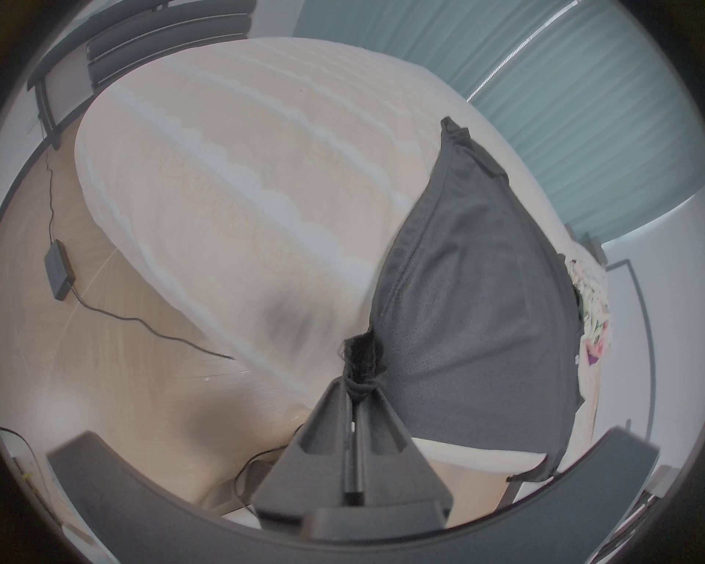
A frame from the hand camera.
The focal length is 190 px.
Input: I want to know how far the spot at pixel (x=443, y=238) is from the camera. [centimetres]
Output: 13.3 centimetres or so.
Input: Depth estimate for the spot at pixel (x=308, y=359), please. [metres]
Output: Looks like 0.089 metres.
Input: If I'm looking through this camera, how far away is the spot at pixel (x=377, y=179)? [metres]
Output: Depth: 0.129 metres.
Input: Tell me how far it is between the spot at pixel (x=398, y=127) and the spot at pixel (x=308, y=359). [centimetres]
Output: 24.3 centimetres or so.
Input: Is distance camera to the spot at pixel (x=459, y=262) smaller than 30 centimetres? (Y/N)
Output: Y
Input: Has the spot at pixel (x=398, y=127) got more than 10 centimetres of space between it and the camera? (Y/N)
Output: Y
